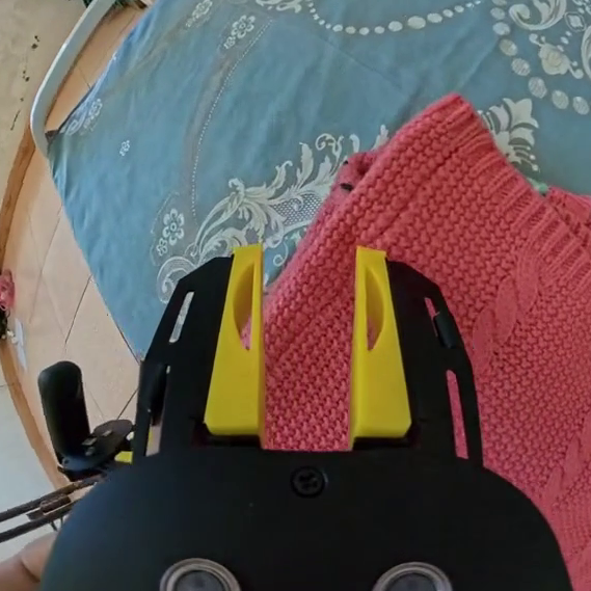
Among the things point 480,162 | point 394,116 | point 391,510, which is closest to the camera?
point 391,510

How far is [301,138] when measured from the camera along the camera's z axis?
0.240 metres

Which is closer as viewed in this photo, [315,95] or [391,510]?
[391,510]

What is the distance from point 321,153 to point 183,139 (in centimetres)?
17.7

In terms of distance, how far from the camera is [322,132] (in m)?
0.232

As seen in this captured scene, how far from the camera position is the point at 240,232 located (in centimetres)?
27.1

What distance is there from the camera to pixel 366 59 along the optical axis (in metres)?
0.208

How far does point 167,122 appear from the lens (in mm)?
303

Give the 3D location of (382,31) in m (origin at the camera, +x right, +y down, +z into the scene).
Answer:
(0.082, -0.250, 0.196)

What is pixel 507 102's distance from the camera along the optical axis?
0.165 meters

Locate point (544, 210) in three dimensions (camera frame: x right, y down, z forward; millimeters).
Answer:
(166, -51, 143)

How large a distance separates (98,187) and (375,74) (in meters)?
0.413

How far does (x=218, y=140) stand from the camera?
0.276 m

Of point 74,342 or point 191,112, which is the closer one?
point 191,112

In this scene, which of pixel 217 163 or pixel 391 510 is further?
pixel 217 163

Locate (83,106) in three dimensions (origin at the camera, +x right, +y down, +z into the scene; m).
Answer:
(-0.409, -0.337, 0.386)

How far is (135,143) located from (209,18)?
0.673 ft

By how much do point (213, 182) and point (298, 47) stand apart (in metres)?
0.172

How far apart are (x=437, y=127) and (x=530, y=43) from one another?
0.558ft

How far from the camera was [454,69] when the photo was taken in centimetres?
17.8

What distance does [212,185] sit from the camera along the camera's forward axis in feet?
0.926

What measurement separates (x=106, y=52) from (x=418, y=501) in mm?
2435

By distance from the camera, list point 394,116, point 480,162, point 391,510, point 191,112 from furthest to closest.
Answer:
point 191,112
point 394,116
point 480,162
point 391,510
